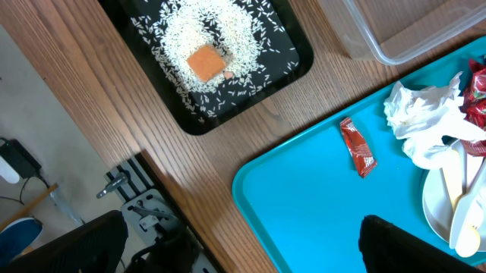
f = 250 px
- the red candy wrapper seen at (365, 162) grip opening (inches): 0.9
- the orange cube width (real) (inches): 1.5
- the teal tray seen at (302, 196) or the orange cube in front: orange cube
